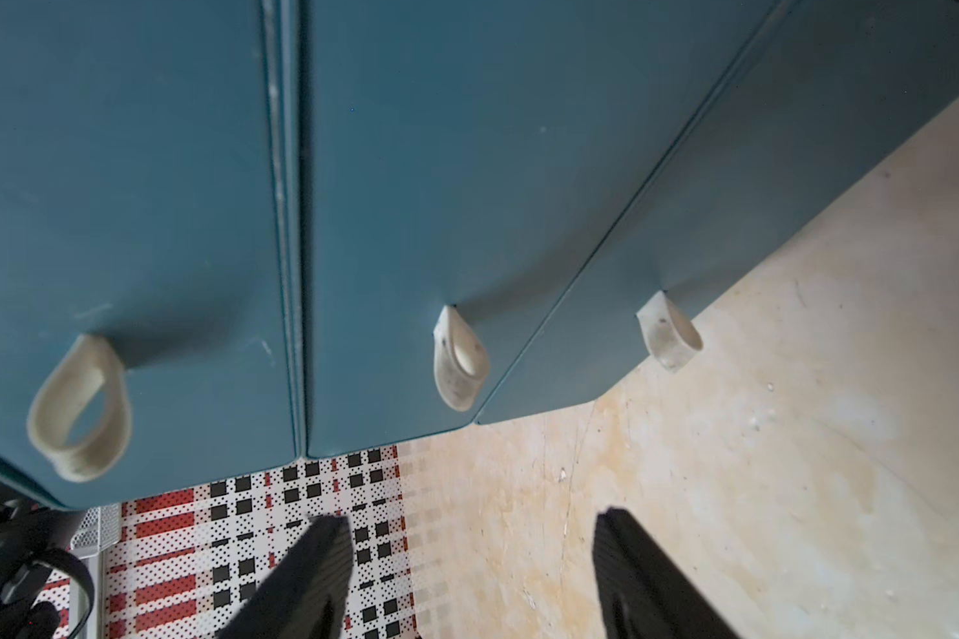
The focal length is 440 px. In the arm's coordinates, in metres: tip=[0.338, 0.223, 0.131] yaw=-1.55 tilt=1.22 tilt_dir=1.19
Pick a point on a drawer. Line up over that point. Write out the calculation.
Drawer: at (890, 35)
Spot straight below the gripper: (817, 461)
Offset right in the picture ≈ 0.039 m
Offset up in the picture ≈ 0.095 m
Picture right, in the arm's axes = (cos(yaw), sin(yaw)) = (cos(-1.55), sin(-1.55)) = (0.021, -1.000)
Picture up, in the arm's axes = (-sin(yaw), cos(yaw)) = (1.000, 0.021)
Move = offset right × picture right + offset up × picture up = 0.039 × (0.021, -1.000) + 0.095 × (1.000, 0.021) = (0.096, -0.037) m
Target = tip + move = (0.338, 0.223) + (0.096, -0.037) = (0.434, 0.186) m
Length of the move = √(0.096² + (-0.037)²) = 0.103 m
Lined up before the move (within 0.02 m)? 0.103 ≥ 0.02, so no
